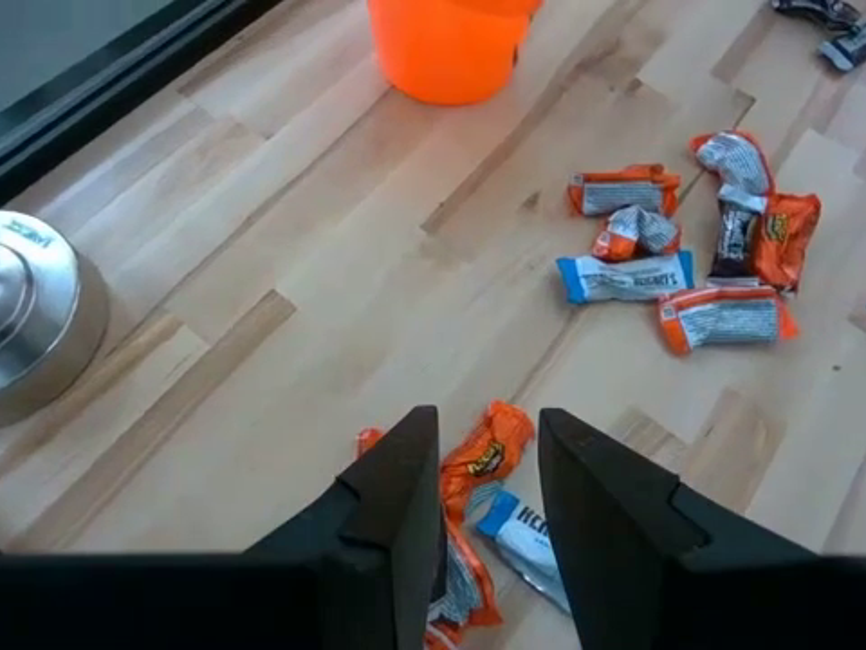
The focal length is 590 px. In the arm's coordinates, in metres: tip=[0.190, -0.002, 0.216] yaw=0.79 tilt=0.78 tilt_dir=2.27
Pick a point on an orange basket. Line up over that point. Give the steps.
Orange basket: pixel (446, 38)
Spot straight below the gripper: (421, 539)
Gap right in the picture ~ 0.009 m
Gap up in the picture ~ 0.300 m
Picture right, in the arm's axes = (cos(yaw), sin(yaw)) = (cos(0.79), sin(0.79)) = (0.704, 0.710)
Picture up, in the arm's axes = (-sin(yaw), cos(yaw)) = (-0.710, 0.704)
Move = gap right * picture right + gap up * picture up = 0.009 * (0.704, 0.710) + 0.300 * (-0.710, 0.704) = (-0.207, 0.218) m
New position = tip + move = (0.190, -0.002) + (-0.207, 0.218) = (-0.017, 0.216) m
Length of the move = sqrt((-0.207)**2 + 0.218**2) = 0.301 m
Already lined up (within 0.02 m)? 0.301 >= 0.02, so no
